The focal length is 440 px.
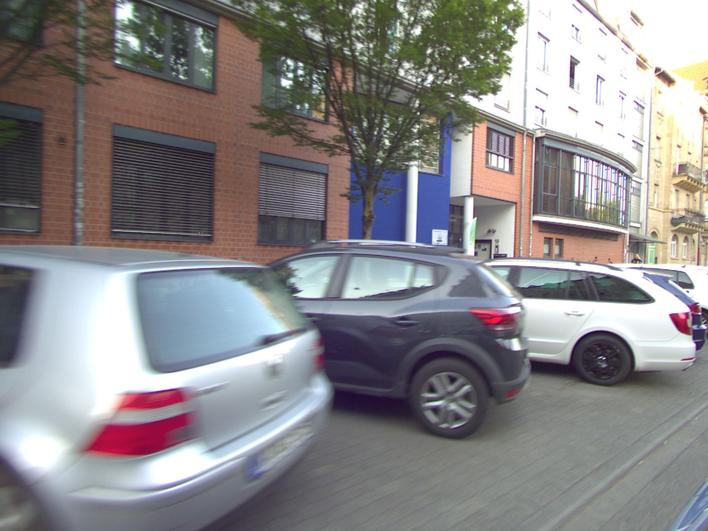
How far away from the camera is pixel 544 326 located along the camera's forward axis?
554 centimetres

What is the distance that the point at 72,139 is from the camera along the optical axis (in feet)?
31.7

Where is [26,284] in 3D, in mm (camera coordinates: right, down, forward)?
(-1474, 81, 2038)

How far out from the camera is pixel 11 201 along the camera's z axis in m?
9.19

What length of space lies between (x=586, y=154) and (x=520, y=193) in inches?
224

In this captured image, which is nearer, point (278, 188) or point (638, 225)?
point (278, 188)

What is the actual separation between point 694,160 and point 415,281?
136 feet

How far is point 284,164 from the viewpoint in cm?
1292

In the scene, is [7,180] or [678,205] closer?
[7,180]

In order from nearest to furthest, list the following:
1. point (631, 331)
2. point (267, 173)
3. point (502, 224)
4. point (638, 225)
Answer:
1. point (631, 331)
2. point (267, 173)
3. point (502, 224)
4. point (638, 225)

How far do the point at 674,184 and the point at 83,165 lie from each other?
4069 cm

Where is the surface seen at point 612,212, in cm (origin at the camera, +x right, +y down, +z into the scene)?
(1517, -296, 2532)

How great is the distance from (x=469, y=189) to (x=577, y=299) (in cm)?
1402

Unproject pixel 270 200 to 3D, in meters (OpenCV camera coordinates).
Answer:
(-2.38, -1.81, 12.72)

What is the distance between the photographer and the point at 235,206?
39.4ft

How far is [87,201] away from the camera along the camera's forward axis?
389 inches

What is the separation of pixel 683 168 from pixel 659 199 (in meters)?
3.35

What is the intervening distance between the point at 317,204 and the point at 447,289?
10410mm

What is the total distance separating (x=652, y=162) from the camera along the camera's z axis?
32292 millimetres

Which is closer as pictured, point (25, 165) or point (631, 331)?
point (631, 331)

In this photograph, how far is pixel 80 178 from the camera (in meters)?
9.65

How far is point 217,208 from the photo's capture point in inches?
461

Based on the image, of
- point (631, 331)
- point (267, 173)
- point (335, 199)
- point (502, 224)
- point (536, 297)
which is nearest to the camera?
point (631, 331)
